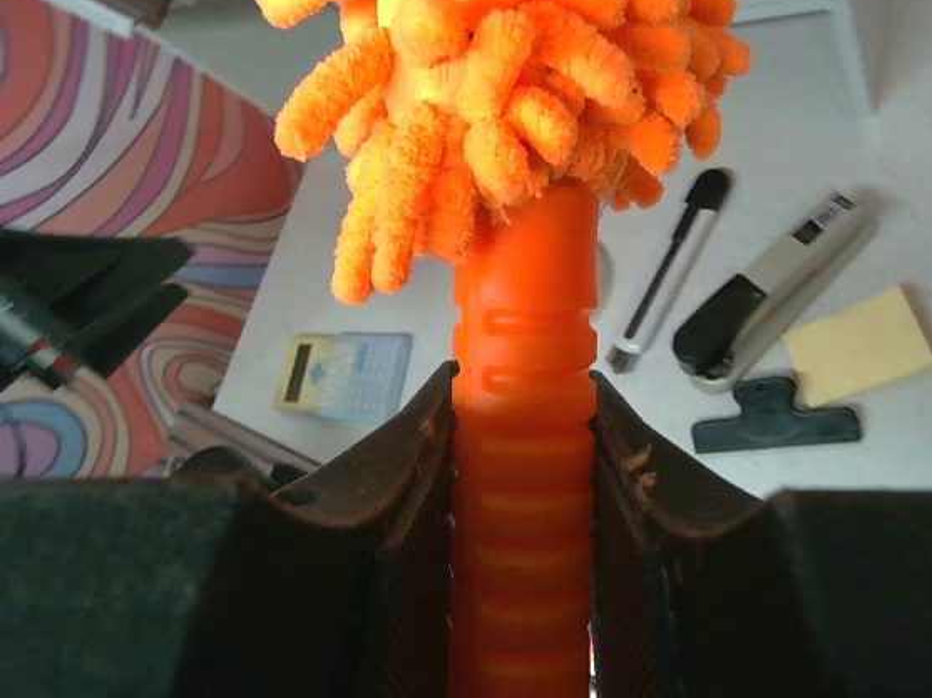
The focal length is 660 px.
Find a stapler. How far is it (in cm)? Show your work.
Position in the image: (753, 308)
Endpoints: (690, 373), (852, 201)
Size in pixels = sqrt((852 - 690)^2 + (373 - 201)^2) = 236 px
Actual size: about 14.2 cm
Depth = focal length * actual size / size in pixels = 660 * 14.2 / 236 = 39.7 cm
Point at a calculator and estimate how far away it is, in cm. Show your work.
Position in the image: (347, 375)
Endpoints: (334, 419), (351, 334)
Size in pixels = sqrt((351 - 334)^2 + (419 - 334)^2) = 87 px
Actual size: about 8.2 cm
Depth = focal length * actual size / size in pixels = 660 * 8.2 / 87 = 62.2 cm
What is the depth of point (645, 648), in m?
0.066
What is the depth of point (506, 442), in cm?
10.3
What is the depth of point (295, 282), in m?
0.737
